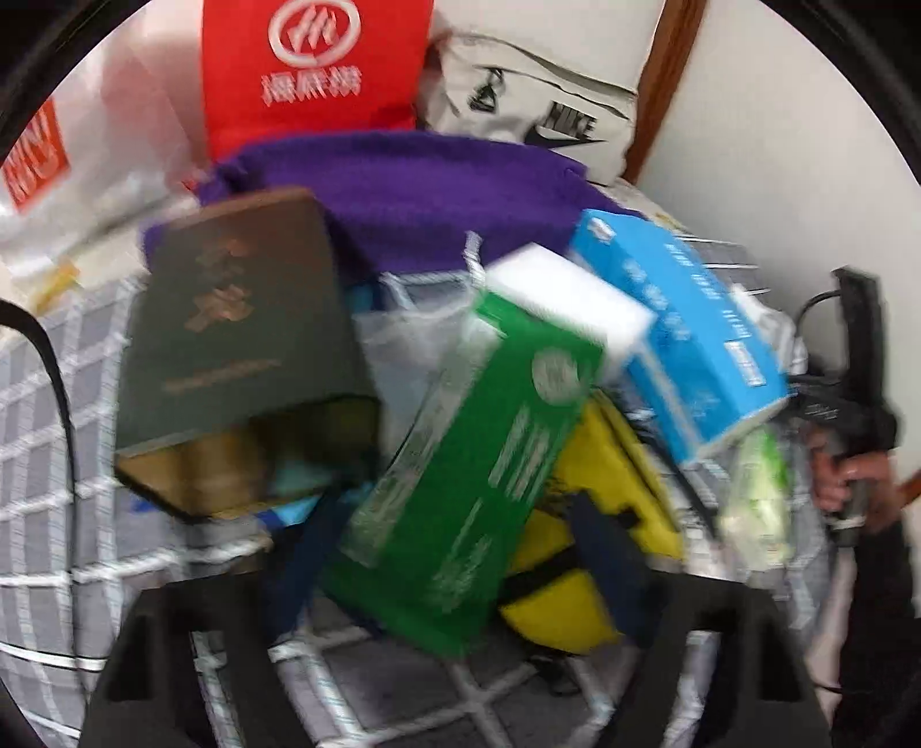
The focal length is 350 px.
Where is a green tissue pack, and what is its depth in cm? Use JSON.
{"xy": [423, 557], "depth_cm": 9.6}
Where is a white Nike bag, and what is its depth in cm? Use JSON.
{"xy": [561, 110], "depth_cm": 30.8}
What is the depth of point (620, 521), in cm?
9.9
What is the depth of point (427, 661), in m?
0.09
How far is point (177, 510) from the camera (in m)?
0.09
